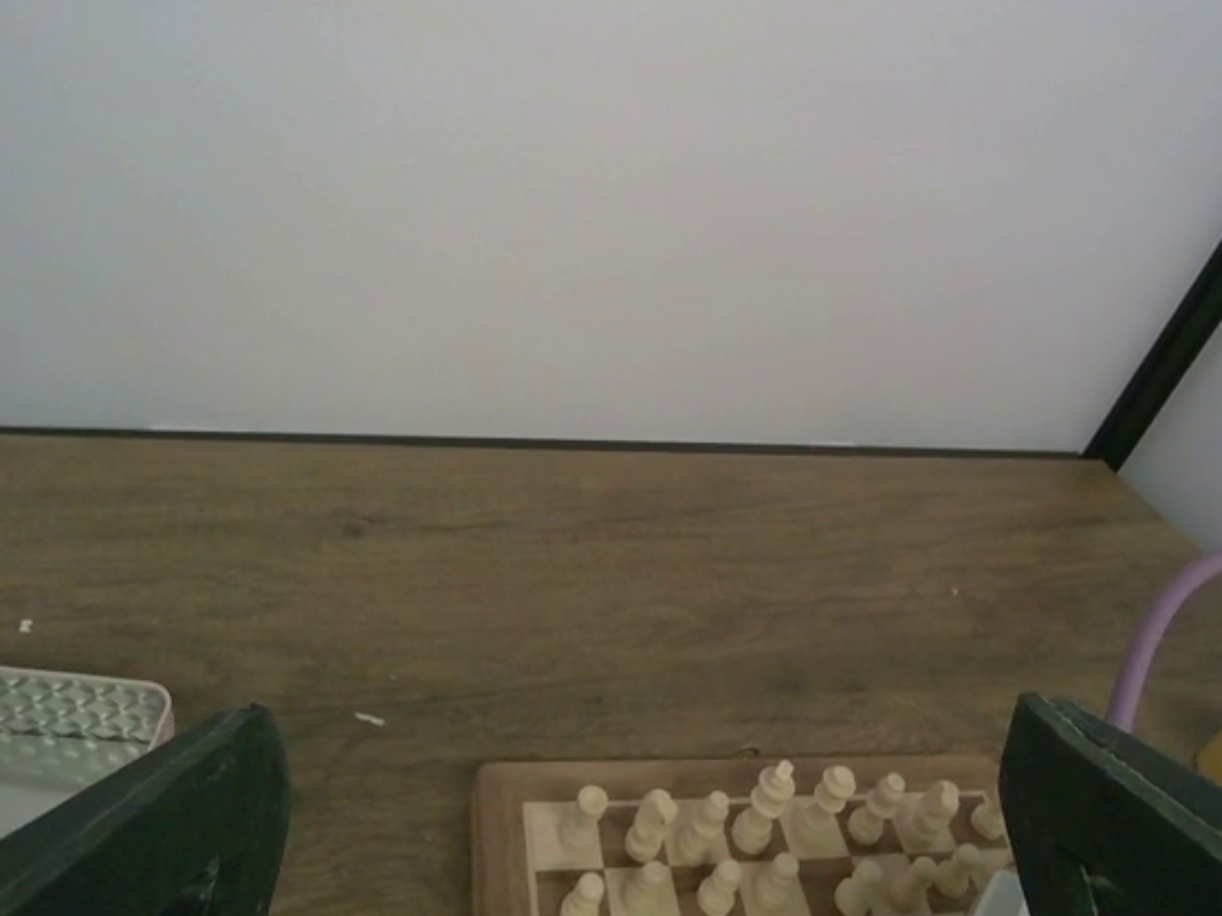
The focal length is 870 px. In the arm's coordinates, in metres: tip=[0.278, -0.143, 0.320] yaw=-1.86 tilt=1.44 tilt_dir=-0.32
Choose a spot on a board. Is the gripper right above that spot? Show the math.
Board: pixel (527, 873)
Going straight down, the gripper lands: below the picture
Error right in the picture ≈ 0.017 m
Error up in the picture ≈ 0.150 m
Picture right, in the arm's axes = (cos(yaw), sin(yaw)) = (cos(-1.86), sin(-1.86)) = (-0.285, -0.958)
Picture up, in the arm's axes = (-sin(yaw), cos(yaw)) = (0.958, -0.285)
Move = error right × picture right + error up × picture up = 0.017 × (-0.285, -0.958) + 0.150 × (0.958, -0.285) = (0.139, -0.059) m
Target = tip + move = (0.278, -0.143) + (0.139, -0.059) = (0.417, -0.202) m
Length of the move = √(0.139² + (-0.059)²) = 0.151 m
Lined up (within 0.02 m)? 0.151 ≥ 0.02, so no
